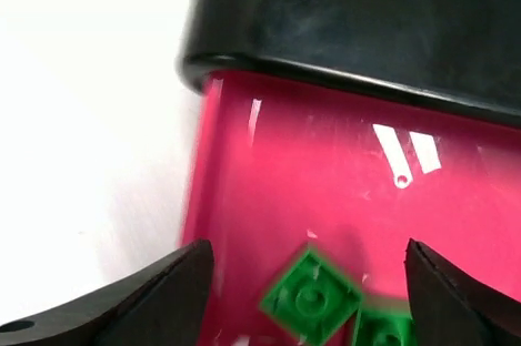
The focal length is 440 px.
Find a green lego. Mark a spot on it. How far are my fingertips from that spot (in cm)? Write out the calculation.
Where the fingertips would meet: at (308, 250), depth ≈ 14.9 cm
Green lego: at (312, 299), depth ≈ 18.6 cm
Ahead = object depth - fingertip depth = 18.6 - 14.9 = 3.7 cm
Right of the fingertips ≈ 0.0 cm
Down from the fingertips ≈ 2.5 cm
Distance = √(ahead² + right² + down²) = √(3.7² + 0.0² + 2.5²) = 4.5 cm
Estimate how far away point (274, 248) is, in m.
0.192
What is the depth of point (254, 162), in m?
0.184
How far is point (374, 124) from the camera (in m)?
0.188
